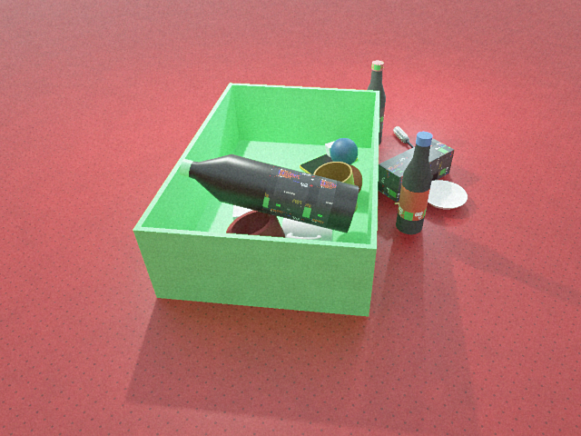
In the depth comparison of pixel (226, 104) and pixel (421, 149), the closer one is pixel (421, 149).
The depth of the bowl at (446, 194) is 106.8 centimetres.
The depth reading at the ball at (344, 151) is 98.9 centimetres.
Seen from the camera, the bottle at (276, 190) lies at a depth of 75.9 centimetres.
